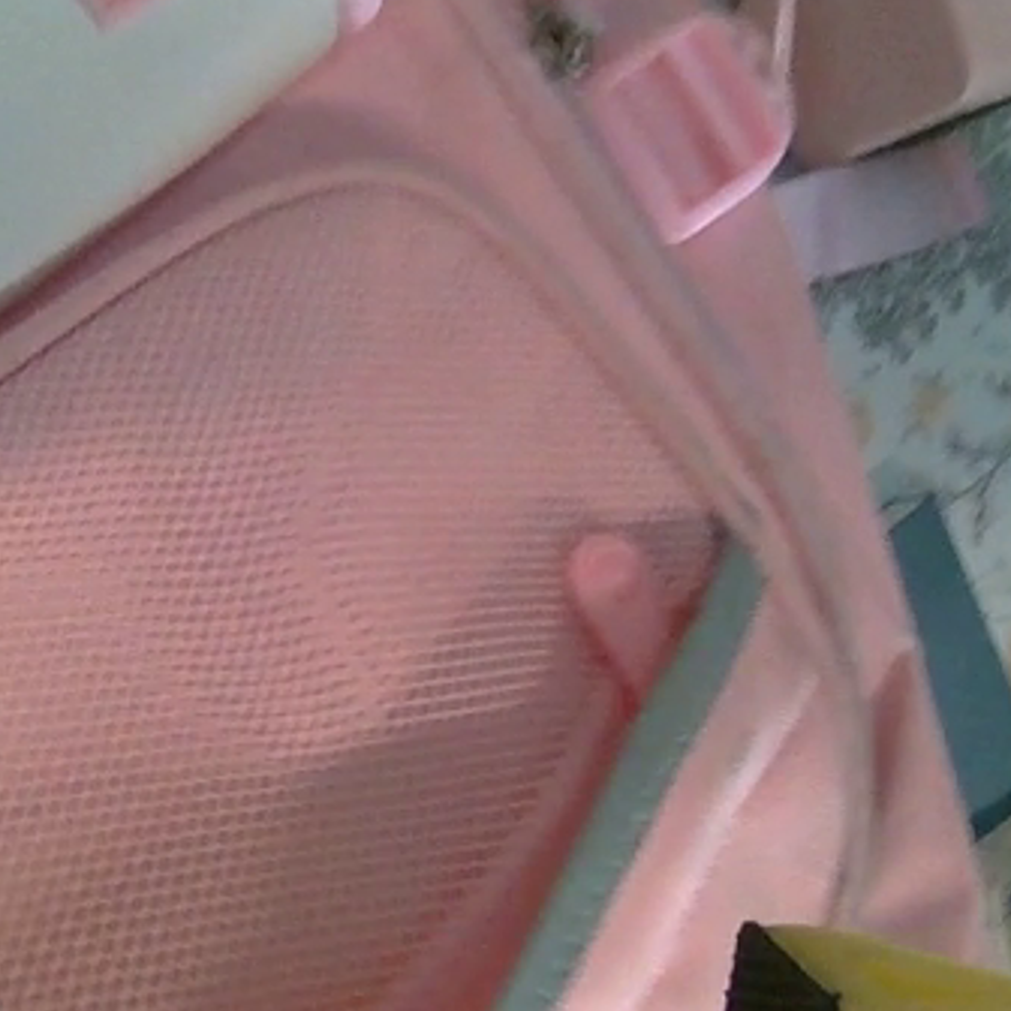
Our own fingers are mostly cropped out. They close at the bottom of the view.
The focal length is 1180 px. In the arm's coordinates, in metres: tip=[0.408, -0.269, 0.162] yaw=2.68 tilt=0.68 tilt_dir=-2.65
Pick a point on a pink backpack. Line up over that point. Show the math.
Pink backpack: pixel (64, 434)
Spot straight below the gripper: (169, 874)
Gap right in the image ≈ -0.011 m
Gap up in the image ≈ 0.056 m
Image right, in the arm's axes = (cos(yaw), sin(yaw)) = (cos(2.68), sin(2.68)) = (-0.895, 0.445)
Image up, in the arm's axes = (-sin(yaw), cos(yaw)) = (-0.445, -0.895)
Move = gap right × image right + gap up × image up = -0.011 × (-0.895, 0.445) + 0.056 × (-0.445, -0.895) = (-0.015, -0.055) m
Target = tip + move = (0.408, -0.269) + (-0.015, -0.055) = (0.393, -0.324) m
Length of the move = √((-0.015)² + (-0.055)²) = 0.057 m
Lined up to begin with (within 0.02 m)? 0.057 ≥ 0.02, so no
